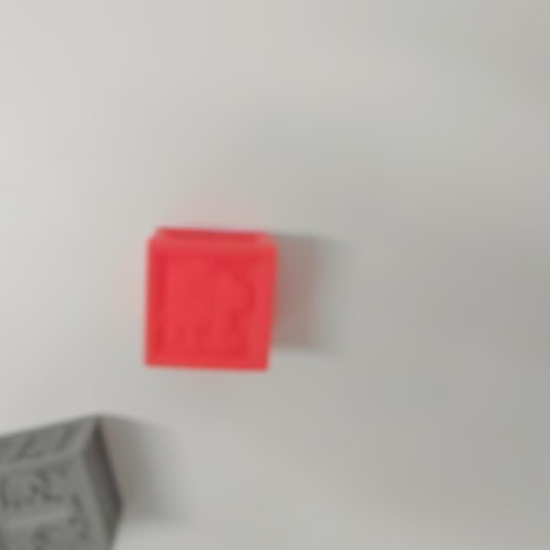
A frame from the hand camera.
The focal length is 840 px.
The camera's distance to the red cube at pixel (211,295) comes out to 356 mm.
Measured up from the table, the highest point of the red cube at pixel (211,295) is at 53 mm.
